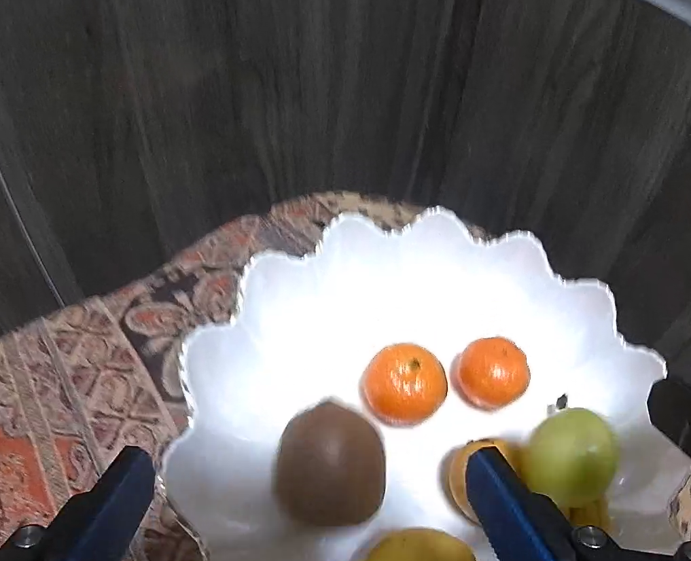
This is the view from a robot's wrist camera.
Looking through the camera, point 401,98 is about 43.8 centimetres away.
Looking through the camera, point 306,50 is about 32.7 centimetres away.
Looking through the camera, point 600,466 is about 15.7 centimetres away.
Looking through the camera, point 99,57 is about 22.0 centimetres away.
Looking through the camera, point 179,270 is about 30.4 centimetres away.
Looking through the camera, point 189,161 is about 32.5 centimetres away.
